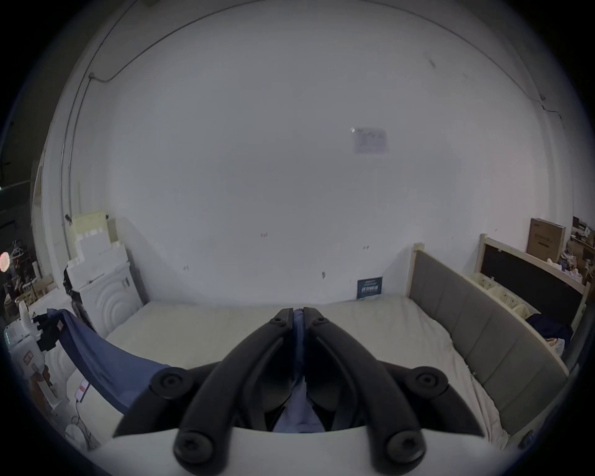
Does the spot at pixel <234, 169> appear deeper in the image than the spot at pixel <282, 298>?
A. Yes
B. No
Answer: B. No
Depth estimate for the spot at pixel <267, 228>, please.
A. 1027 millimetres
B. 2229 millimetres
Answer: A. 1027 millimetres
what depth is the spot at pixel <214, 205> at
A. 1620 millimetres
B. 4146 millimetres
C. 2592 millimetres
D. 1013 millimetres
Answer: D. 1013 millimetres
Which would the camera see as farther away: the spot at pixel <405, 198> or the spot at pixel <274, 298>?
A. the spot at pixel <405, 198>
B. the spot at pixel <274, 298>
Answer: B. the spot at pixel <274, 298>
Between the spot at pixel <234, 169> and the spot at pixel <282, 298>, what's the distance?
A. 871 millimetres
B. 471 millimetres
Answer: A. 871 millimetres
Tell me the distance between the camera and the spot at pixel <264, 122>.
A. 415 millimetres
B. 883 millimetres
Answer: B. 883 millimetres
